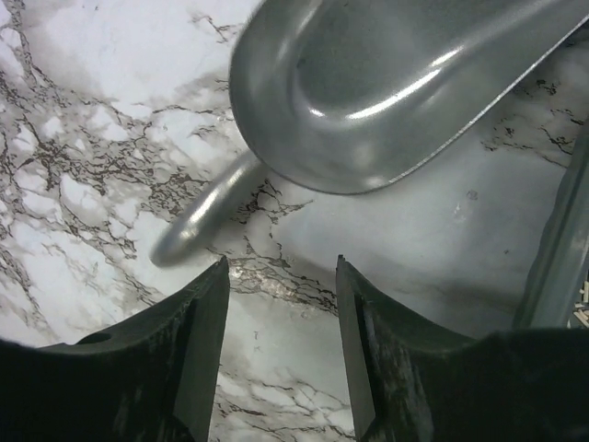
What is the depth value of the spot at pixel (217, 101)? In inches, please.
7.3 in

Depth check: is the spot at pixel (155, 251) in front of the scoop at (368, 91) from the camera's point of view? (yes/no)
no

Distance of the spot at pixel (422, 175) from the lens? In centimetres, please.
16.0 cm

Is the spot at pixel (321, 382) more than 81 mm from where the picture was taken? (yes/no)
yes

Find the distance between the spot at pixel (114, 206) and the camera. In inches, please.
8.3 in

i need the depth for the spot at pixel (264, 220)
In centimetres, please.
18.4 cm

